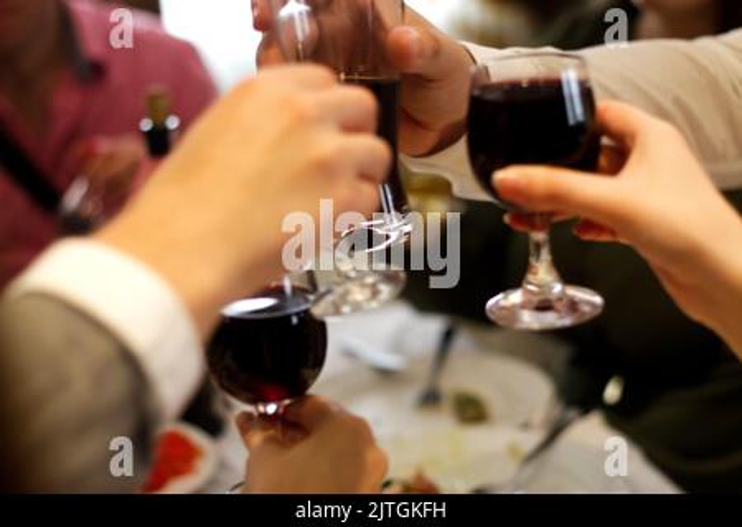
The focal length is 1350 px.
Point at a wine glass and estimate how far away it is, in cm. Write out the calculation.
Location: (535, 135)
Endpoints: (528, 53), (544, 326)
Size in the image = sqrt((544 - 528)^2 + (326 - 53)^2) = 273 px
True size: about 14.5 cm
Distance from the camera = focal length * true size / size in the image = 1350 * 14.5 / 273 = 71.7 cm
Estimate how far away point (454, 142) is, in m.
0.864
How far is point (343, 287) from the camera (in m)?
0.835
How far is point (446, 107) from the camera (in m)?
0.843
